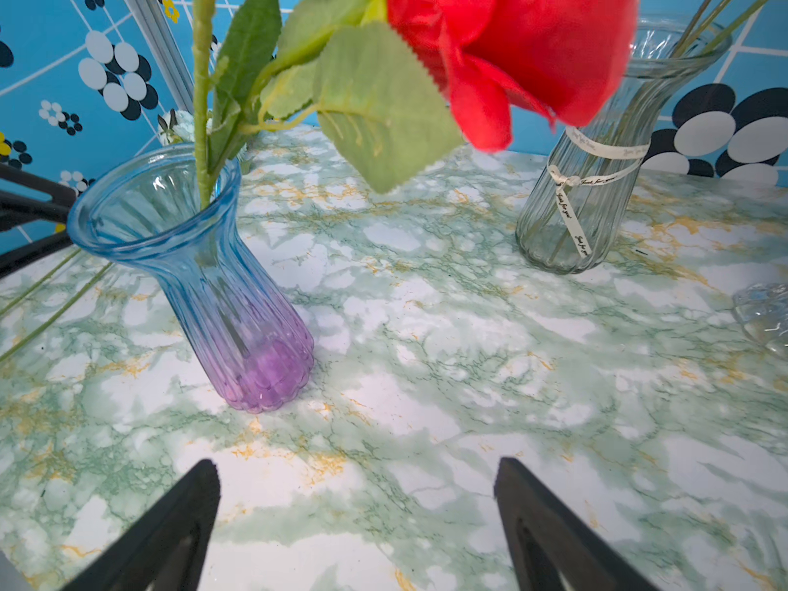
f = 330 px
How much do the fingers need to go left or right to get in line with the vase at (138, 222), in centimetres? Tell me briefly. 14.6 cm left, roughly.
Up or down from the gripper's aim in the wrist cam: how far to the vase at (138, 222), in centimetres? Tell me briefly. Just 2.5 cm up.
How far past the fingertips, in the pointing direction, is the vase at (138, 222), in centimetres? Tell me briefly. 15.7 cm along the approach axis.
